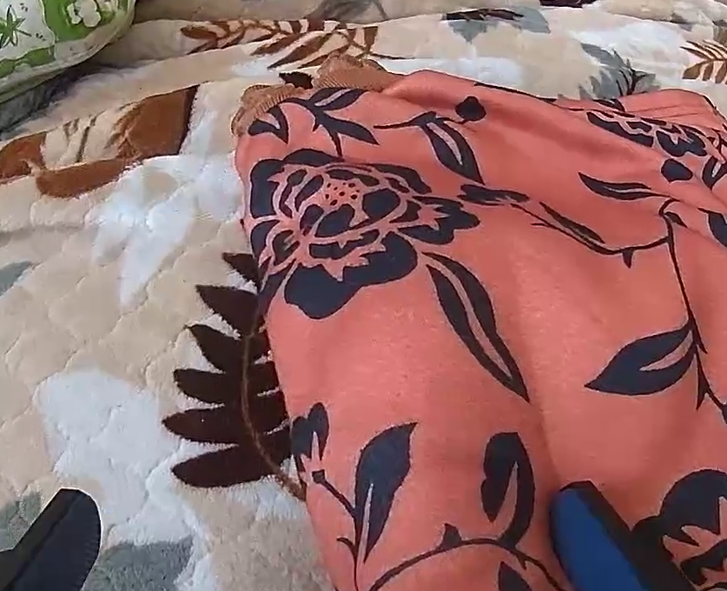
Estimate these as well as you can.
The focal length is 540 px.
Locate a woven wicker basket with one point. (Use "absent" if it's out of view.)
absent
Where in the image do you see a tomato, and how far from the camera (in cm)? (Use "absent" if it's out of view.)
absent
Point to the coral floral garment, then give the depth in cm. (Use "absent" if it's out of view.)
(x=540, y=307), 12 centimetres
